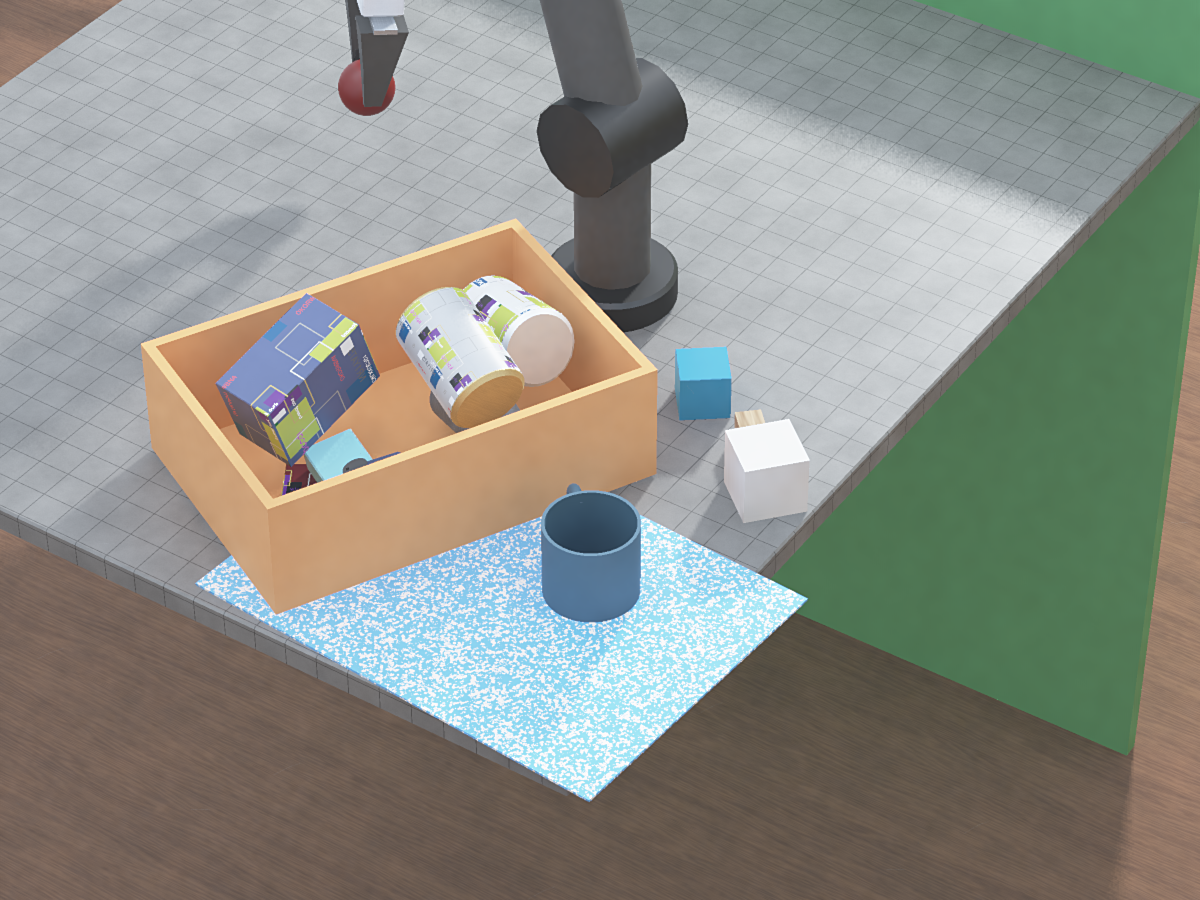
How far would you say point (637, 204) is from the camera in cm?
335.2

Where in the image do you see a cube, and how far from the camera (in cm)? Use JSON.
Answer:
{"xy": [766, 471], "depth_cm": 316.6}

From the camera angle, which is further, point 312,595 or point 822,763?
point 822,763

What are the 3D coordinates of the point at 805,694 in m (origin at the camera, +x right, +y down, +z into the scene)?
(0.251, 0.298, 4.390)

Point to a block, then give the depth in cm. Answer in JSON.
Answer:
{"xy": [703, 383], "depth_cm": 328.2}

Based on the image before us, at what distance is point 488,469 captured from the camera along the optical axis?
3.13 metres

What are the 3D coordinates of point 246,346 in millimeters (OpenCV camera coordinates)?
(-319, -93, 3251)

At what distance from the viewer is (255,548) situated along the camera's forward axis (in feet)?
10.14

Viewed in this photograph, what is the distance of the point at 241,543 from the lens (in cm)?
312.4

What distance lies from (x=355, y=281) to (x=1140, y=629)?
1.29 m

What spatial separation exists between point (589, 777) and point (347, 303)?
1.862ft

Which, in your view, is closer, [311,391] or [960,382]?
[311,391]

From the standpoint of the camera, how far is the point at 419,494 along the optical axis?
3.11 meters

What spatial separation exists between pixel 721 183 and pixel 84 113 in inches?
26.07

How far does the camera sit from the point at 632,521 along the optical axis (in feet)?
10.17

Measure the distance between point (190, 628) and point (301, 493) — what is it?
147.6 centimetres

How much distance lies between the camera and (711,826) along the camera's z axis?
4.22m

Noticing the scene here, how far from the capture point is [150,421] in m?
3.25

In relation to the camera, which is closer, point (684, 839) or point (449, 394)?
point (449, 394)
